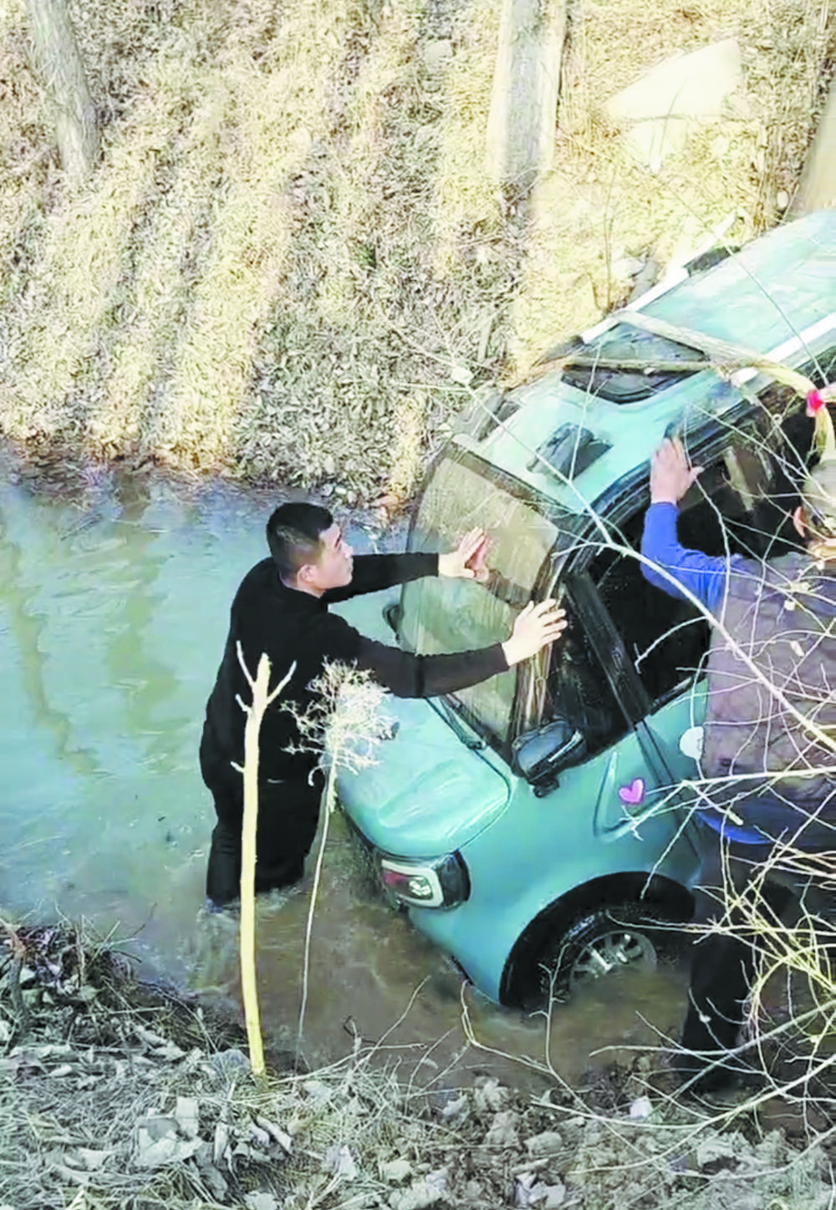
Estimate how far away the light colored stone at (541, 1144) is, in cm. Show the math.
Opposite edges: (527, 1151), (562, 1137)
Actual size: about 12.2 cm
Apparent size = sqrt((562 - 527)^2 + (1151 - 1137)^2) = 38 px
Focal length: about 1080 px
Depth = focal length * actual size / apparent size = 1080 * 12.2 / 38 = 346.7 cm
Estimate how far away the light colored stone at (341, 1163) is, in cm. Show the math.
Opposite edges: (345, 1145), (345, 1180)
Actual size: about 10.7 cm
Apparent size = 1180 - 1145 = 35 px
Depth = focal length * actual size / apparent size = 1080 * 10.7 / 35 = 330.2 cm
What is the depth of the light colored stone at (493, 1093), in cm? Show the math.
Opposite edges: (472, 1095), (508, 1095)
Actual size: about 13.2 cm
Apparent size = 508 - 472 = 36 px
Depth = focal length * actual size / apparent size = 1080 * 13.2 / 36 = 396.0 cm
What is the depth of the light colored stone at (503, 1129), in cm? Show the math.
Opposite edges: (504, 1111), (504, 1148)
Actual size: about 12.5 cm
Apparent size = 1148 - 1111 = 37 px
Depth = focal length * actual size / apparent size = 1080 * 12.5 / 37 = 364.9 cm
